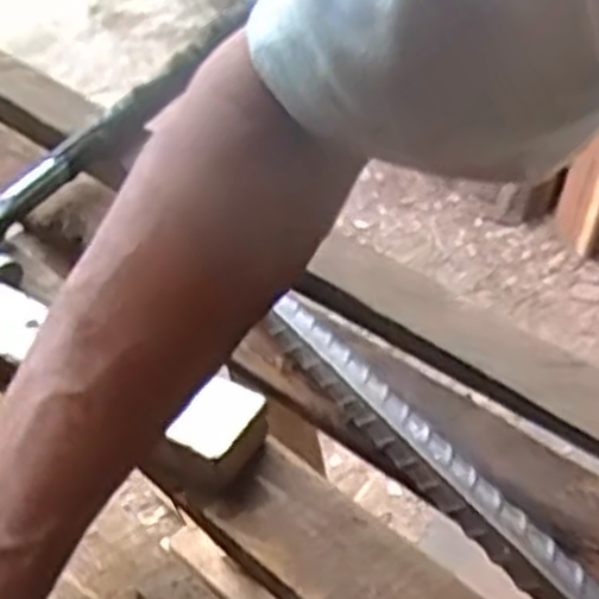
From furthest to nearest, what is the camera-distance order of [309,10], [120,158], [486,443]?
[120,158], [486,443], [309,10]

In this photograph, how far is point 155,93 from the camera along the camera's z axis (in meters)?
0.680

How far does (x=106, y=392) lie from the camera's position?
35.5 cm

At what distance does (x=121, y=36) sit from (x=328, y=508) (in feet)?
8.028

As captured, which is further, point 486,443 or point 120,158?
point 120,158

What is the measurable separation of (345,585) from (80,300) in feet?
0.618

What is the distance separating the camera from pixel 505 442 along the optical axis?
49.6 cm

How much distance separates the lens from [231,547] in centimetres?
47.0

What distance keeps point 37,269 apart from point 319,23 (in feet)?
1.133

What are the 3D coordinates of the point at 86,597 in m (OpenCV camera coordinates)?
(-0.098, 0.137, 0.412)

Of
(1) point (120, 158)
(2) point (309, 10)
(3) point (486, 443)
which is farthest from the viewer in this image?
(1) point (120, 158)

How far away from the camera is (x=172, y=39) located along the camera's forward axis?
2.801 metres

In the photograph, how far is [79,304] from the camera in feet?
1.189

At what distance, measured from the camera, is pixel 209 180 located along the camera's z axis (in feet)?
1.172

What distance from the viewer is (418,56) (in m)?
0.311

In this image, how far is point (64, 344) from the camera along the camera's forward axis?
14.09 inches

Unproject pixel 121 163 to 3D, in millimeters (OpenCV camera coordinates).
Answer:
(-131, -99, 681)

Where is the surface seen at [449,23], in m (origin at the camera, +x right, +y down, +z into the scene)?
(0.045, -0.085, 0.300)

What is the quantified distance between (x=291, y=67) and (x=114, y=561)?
0.241m

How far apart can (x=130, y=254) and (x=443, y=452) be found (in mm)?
195

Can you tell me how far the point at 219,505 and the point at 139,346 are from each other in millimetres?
143

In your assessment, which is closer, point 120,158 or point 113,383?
point 113,383
